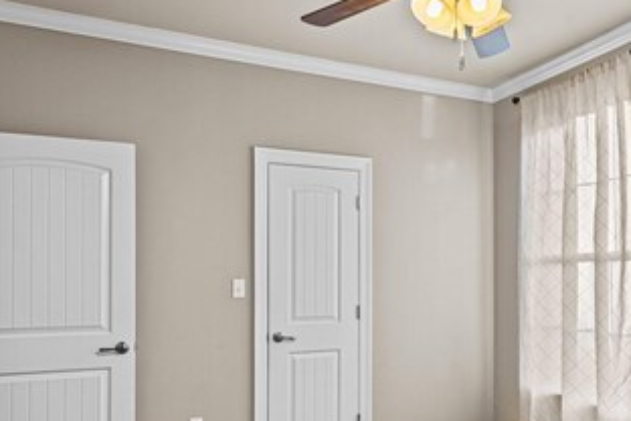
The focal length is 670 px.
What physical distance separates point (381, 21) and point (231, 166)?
1280mm

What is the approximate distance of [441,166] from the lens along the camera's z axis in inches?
193

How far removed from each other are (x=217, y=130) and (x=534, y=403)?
270 centimetres

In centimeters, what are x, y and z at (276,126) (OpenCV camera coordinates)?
(-23, -52, 449)

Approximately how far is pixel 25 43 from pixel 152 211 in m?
1.07

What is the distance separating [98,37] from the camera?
164 inches

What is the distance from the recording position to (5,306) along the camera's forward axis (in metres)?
3.72

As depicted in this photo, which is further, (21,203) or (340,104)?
(340,104)

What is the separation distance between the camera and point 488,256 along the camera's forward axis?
4.97 meters

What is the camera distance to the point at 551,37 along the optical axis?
3930 millimetres

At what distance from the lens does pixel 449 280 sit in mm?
4851

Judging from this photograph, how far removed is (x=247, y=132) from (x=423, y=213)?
135cm

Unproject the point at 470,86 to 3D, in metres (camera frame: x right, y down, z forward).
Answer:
(1.16, -0.92, 4.97)

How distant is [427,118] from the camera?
4.90 m

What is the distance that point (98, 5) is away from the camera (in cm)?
391

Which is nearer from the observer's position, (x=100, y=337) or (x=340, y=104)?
(x=100, y=337)

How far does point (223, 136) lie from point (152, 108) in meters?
0.42

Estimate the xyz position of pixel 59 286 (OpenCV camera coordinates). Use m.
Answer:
(-1.34, 0.42, 3.82)

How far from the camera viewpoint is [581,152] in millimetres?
3936

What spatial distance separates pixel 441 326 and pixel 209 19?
99.8 inches

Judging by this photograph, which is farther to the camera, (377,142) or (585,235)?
(377,142)
